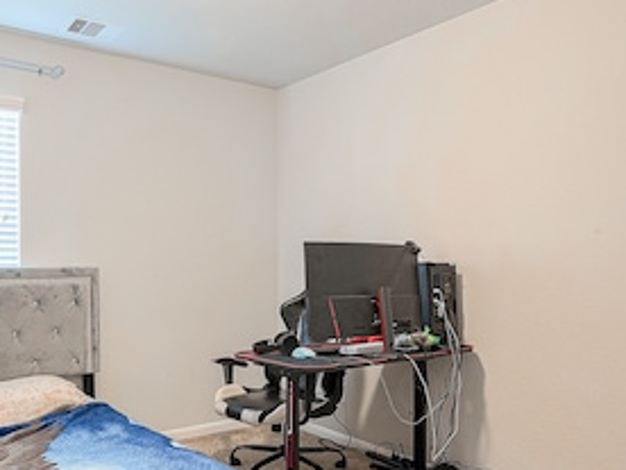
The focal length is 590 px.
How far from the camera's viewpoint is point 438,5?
128 inches

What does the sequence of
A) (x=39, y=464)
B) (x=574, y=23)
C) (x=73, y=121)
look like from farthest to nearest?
1. (x=73, y=121)
2. (x=574, y=23)
3. (x=39, y=464)

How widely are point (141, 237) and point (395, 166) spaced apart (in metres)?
1.67

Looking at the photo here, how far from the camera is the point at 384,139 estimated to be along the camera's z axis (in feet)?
12.4

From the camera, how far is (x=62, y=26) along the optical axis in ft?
10.5

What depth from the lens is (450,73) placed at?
3432 mm

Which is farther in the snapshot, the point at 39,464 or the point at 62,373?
the point at 62,373

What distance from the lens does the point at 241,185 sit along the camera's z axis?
431cm

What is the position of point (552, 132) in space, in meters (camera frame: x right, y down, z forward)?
(1.11, -0.47, 3.01)

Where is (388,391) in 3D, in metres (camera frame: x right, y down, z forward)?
(0.45, 0.99, 3.70)

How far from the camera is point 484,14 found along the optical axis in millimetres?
3288

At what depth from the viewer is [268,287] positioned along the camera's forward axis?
444cm

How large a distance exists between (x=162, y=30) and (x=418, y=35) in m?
1.49

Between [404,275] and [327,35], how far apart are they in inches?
58.4

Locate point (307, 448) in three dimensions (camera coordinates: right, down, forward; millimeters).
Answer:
(-57, 1360, 3658)

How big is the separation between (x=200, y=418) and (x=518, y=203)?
96.5 inches

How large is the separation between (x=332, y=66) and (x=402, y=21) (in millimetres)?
784

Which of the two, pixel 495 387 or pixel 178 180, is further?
pixel 178 180

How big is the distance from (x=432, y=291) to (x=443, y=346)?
29cm

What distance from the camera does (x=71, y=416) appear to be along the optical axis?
2546 millimetres

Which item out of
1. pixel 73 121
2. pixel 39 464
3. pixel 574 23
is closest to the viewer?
pixel 39 464

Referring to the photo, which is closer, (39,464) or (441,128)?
(39,464)

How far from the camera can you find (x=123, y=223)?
3.65m
